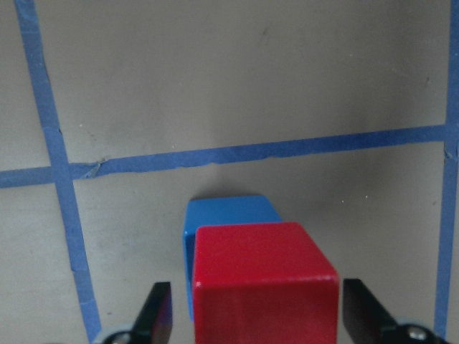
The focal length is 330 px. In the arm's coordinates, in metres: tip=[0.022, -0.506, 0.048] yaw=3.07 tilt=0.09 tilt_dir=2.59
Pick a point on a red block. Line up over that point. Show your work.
Red block: pixel (267, 286)
Going straight down, the gripper lands at: (243, 251)
Gap right in the image ≈ -0.003 m
Gap up in the image ≈ 0.029 m (as if seen from straight overhead; perspective puts the point's pixel below the landing spot)
Image right, in the arm's axes = (cos(yaw), sin(yaw)) = (cos(3.07), sin(3.07)) = (-0.997, 0.072)
Image up, in the arm's axes = (-sin(yaw), cos(yaw)) = (-0.072, -0.997)
Move = gap right × image right + gap up × image up = -0.003 × (-0.997, 0.072) + 0.029 × (-0.072, -0.997) = (0.001, -0.029) m
Target = tip + move = (0.022, -0.506) + (0.001, -0.029) = (0.023, -0.535) m
Distance to move = √(0.001² + (-0.029)²) = 0.029 m
Lined up already (within 0.02 m)? 0.029 ≥ 0.02, so no
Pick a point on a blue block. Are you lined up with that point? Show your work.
Blue block: pixel (246, 209)
Going straight down, the gripper lands at: (243, 251)
Gap right in the image ≈ 0.000 m
Gap up in the image ≈ 0.034 m
Image right, in the arm's axes = (cos(yaw), sin(yaw)) = (cos(3.07), sin(3.07)) = (-0.997, 0.072)
Image up, in the arm's axes = (-sin(yaw), cos(yaw)) = (-0.072, -0.997)
Move = gap right × image right + gap up × image up = 0.000 × (-0.997, 0.072) + 0.034 × (-0.072, -0.997) = (-0.002, -0.034) m
Target = tip + move = (0.022, -0.506) + (-0.002, -0.034) = (0.020, -0.540) m
Distance to move = √((-0.002)² + (-0.034)²) = 0.034 m
Lined up (within 0.02 m)? 0.034 ≥ 0.02, so no
